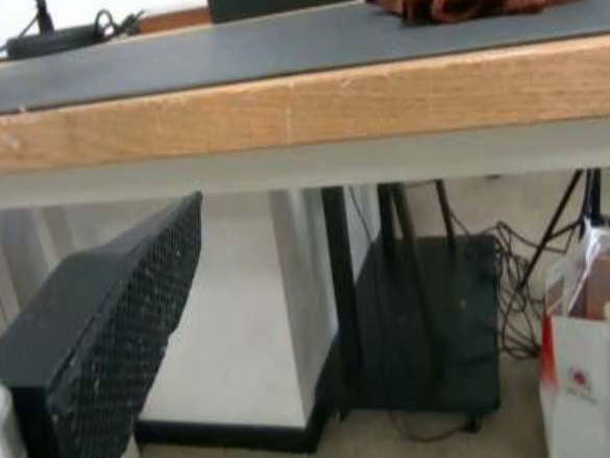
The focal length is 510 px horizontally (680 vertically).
| camera range gap the spot at x=217, y=359 over the spot at x=308, y=7 | 45.1 centimeters. |
| camera range gap the spot at x=473, y=245 over the spot at x=24, y=258 | 40.3 centimeters. |
| camera range gap the spot at x=449, y=264 over the spot at x=476, y=383 | 38.0 centimeters. |
| viewer distance to the spot at x=219, y=270 | 110.5 centimeters. |
| range the spot at x=308, y=7 to the spot at x=217, y=359 | 67.5 centimeters. |
| estimated 3D distance, the spot at x=24, y=258 to the spot at x=449, y=264 | 106.7 centimeters. |
